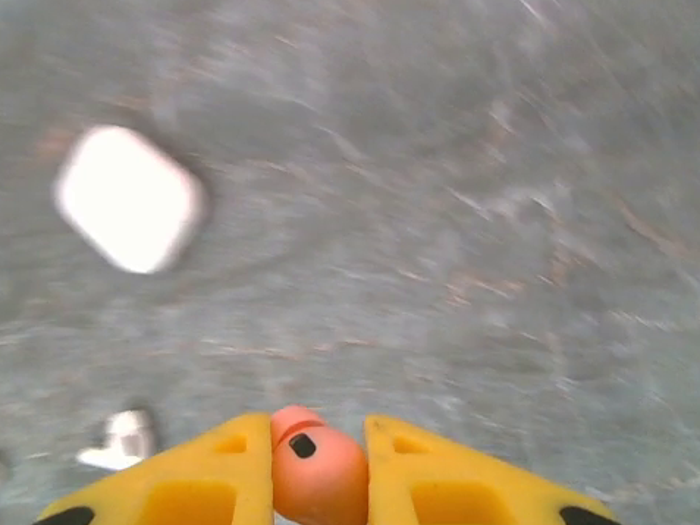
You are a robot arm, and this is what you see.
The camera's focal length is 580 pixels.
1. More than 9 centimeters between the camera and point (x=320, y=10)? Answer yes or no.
yes
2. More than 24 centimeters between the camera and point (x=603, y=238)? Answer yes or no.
no
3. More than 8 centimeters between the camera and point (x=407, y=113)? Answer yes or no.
yes
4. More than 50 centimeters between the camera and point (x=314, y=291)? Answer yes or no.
no
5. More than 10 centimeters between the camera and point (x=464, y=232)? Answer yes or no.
yes
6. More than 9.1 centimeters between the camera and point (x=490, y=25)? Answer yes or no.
yes
